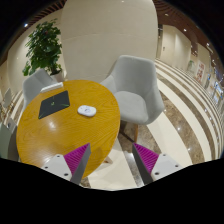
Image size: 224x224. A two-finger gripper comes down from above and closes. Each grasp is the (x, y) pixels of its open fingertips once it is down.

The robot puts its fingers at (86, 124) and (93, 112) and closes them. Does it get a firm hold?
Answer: No

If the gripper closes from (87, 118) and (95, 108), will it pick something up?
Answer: Yes

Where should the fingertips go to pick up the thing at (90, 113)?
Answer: [[83, 118], [93, 106]]

